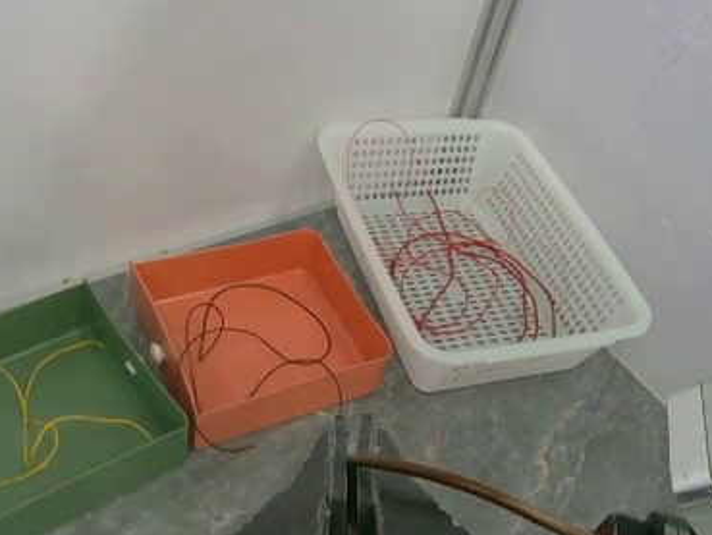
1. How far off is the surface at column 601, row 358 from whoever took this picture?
That's 83.1 cm.
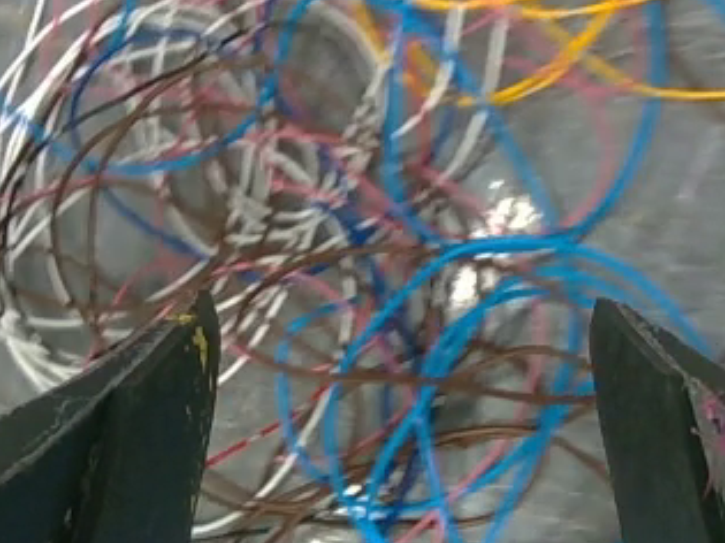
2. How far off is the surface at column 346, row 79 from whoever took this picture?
That's 24.5 cm.
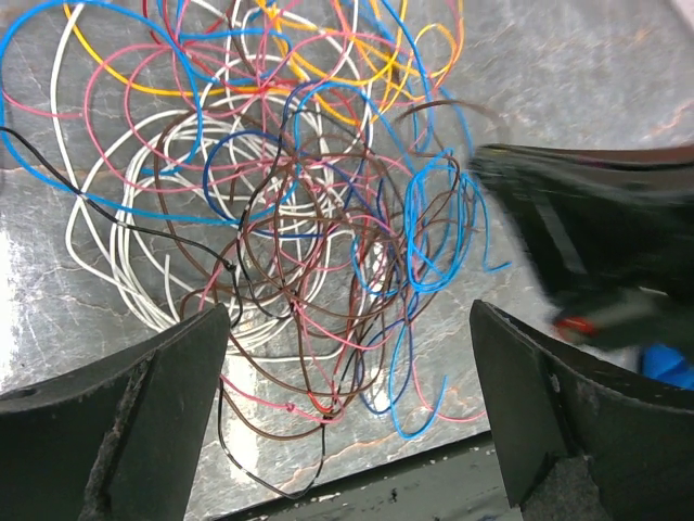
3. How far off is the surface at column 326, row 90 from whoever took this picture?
That's 24.8 cm.
